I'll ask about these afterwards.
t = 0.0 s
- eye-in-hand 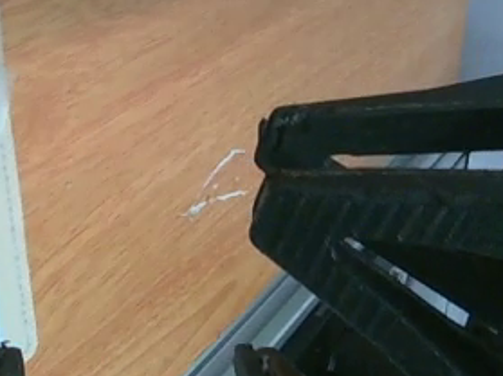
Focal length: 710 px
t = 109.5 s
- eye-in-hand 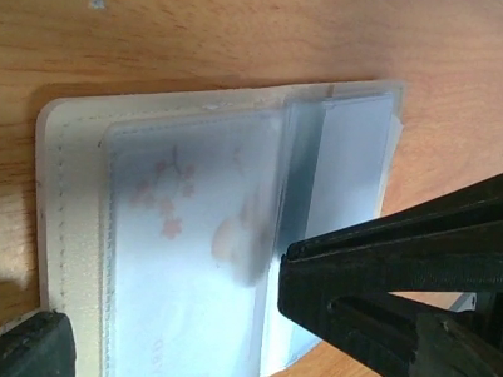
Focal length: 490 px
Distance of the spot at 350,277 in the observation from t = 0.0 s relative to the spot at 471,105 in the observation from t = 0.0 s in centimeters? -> They're about 4.1 cm apart.
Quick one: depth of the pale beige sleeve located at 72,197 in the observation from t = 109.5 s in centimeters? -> Roughly 9.2 cm from the viewpoint.
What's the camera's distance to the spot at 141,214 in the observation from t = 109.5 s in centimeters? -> Close to 10.6 cm.
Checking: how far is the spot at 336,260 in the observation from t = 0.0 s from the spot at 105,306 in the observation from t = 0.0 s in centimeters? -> They're about 12.7 cm apart.
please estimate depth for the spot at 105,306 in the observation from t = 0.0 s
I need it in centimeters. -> It's roughly 24.0 cm from the lens.
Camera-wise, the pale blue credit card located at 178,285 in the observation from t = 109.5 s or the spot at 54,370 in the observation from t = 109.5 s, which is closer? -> The spot at 54,370 in the observation from t = 109.5 s, by the look of it.
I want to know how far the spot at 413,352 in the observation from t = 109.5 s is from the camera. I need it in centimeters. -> 13.0 cm from the camera.
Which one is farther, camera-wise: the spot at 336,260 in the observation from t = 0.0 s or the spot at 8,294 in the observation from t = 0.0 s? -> The spot at 8,294 in the observation from t = 0.0 s is further away.
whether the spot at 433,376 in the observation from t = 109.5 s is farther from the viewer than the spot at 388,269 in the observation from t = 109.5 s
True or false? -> false
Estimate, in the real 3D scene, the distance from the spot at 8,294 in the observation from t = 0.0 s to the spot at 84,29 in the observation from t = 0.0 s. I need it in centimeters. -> 7.9 cm or so.
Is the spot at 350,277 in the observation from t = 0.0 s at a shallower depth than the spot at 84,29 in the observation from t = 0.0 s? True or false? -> true
